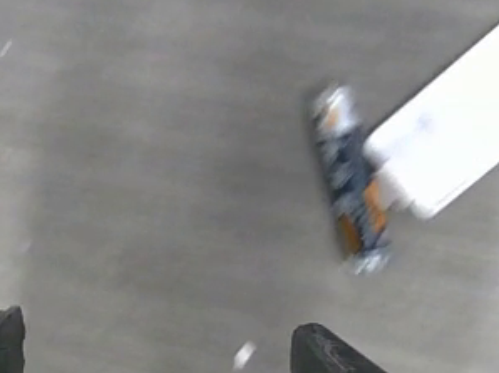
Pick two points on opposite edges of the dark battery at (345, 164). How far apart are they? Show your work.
Real size ≈ 4.6 cm
Opposite edges: (324, 85), (374, 271)
Size in the image = √((374 − 324)² + (271 − 85)²) = 193 px
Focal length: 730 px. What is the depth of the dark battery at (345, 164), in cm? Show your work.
Depth = focal length × real size ÷ size in the image = 730 × 4.6 ÷ 193 = 17.4 cm
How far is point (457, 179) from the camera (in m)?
0.168
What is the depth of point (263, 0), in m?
0.170
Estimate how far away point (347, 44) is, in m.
0.169
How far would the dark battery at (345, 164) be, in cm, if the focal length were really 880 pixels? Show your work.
Depth = focal length × real size ÷ size in the image = 880 × 4.6 ÷ 193 = 21.0 cm
